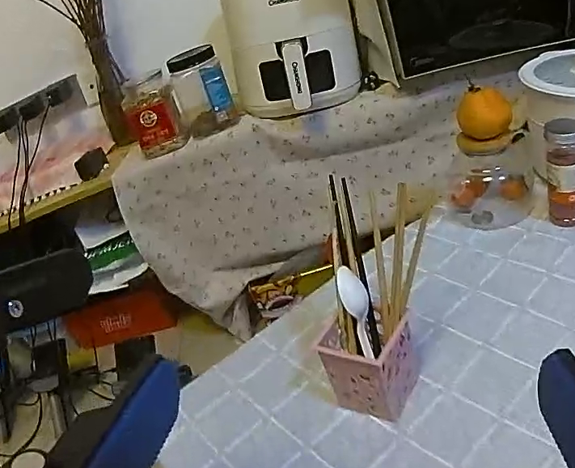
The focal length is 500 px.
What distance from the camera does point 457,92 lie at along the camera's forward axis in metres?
0.859

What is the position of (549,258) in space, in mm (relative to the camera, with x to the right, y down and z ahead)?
(347, 34, 598)

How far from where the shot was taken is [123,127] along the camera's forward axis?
107.7cm

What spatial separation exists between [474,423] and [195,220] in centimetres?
66.9

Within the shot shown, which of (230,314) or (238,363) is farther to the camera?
(230,314)

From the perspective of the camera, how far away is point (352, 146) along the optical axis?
0.916 m

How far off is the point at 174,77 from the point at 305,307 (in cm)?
49.9

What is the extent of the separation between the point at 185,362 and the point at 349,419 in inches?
24.98

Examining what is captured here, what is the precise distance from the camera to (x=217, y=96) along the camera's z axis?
0.897 meters

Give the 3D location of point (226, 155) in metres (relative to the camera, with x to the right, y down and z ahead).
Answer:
(-0.114, -0.143, 0.913)

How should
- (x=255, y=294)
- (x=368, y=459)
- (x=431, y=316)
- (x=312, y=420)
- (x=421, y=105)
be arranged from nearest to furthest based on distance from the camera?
1. (x=368, y=459)
2. (x=312, y=420)
3. (x=431, y=316)
4. (x=421, y=105)
5. (x=255, y=294)

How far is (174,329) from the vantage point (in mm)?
1172

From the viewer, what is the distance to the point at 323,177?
0.939 m

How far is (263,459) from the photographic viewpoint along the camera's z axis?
49.6 cm

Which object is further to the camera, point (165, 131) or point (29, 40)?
point (29, 40)

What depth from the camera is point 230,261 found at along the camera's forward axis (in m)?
1.000

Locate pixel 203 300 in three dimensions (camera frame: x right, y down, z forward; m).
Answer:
(-0.172, 0.134, 0.997)

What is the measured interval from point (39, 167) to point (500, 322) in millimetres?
966

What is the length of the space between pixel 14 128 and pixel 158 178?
1.608ft

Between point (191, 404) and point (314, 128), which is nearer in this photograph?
point (191, 404)

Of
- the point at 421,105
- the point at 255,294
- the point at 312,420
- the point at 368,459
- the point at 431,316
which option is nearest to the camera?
the point at 368,459

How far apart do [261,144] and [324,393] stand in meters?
0.506

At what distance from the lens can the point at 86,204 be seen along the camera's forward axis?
1.078 metres
